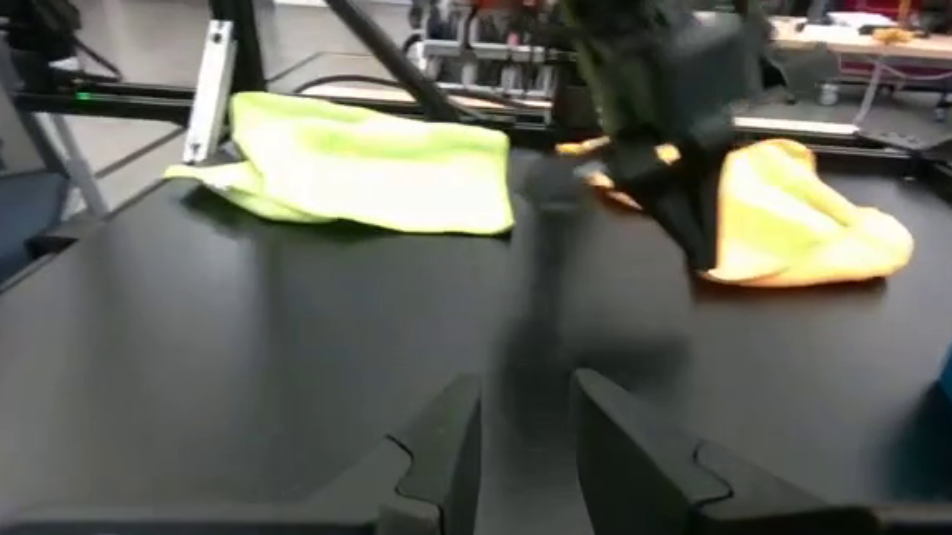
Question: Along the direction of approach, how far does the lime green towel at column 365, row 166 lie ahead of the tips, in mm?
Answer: Around 398mm

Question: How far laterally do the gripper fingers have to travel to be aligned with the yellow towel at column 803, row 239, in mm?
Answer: 226mm to the right

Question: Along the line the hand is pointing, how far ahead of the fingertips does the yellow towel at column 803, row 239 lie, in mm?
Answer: Around 275mm

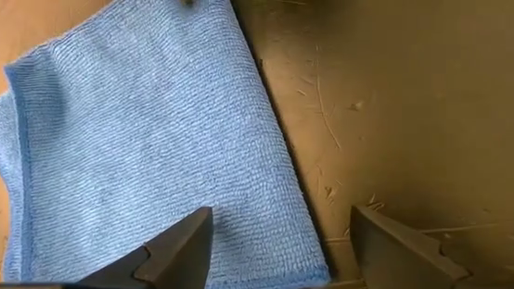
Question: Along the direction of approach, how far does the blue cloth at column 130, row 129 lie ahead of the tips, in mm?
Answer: Around 32mm

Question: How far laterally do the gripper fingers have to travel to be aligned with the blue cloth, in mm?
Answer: 65mm to the left

